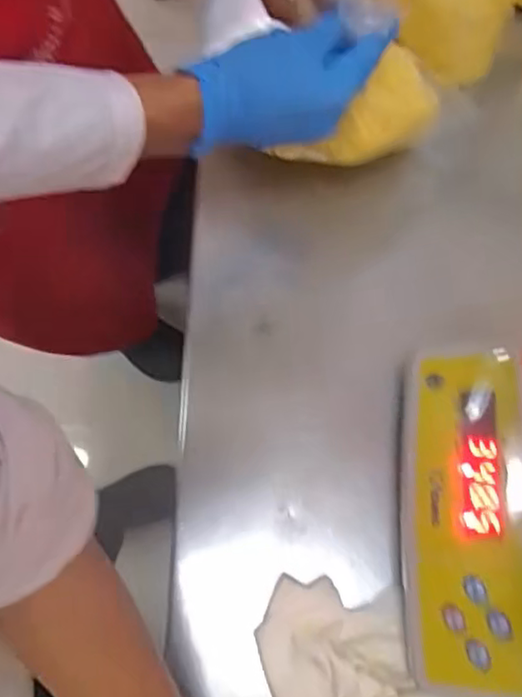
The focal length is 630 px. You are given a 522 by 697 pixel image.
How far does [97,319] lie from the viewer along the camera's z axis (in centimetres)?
71.3

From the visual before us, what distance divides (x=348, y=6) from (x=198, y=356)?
31.4 cm

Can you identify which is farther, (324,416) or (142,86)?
(324,416)

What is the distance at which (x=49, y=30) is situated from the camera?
434 millimetres

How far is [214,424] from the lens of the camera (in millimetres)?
577

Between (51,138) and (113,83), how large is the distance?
0.05 m

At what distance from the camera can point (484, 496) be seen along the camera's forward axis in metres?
0.46

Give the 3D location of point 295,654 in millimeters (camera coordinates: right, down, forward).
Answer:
(27, 223, 487)

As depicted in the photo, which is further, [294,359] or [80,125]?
[294,359]

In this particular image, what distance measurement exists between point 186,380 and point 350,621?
23.9 cm

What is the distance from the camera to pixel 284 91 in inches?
15.70

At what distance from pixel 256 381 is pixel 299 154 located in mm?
205

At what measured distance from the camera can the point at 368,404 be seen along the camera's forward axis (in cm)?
56.9

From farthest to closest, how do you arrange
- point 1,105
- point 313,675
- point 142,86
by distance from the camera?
point 313,675, point 142,86, point 1,105

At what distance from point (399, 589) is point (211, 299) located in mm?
290

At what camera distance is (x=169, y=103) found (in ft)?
1.23

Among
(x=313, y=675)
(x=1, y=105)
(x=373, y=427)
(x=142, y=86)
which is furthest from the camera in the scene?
(x=373, y=427)

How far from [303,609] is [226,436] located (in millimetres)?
156

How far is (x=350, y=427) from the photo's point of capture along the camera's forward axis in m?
0.57

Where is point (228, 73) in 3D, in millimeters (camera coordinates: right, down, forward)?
(-20, -174, 387)

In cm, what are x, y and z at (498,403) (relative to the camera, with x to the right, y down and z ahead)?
(17.7, 3.9, 46.9)

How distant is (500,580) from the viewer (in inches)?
18.76
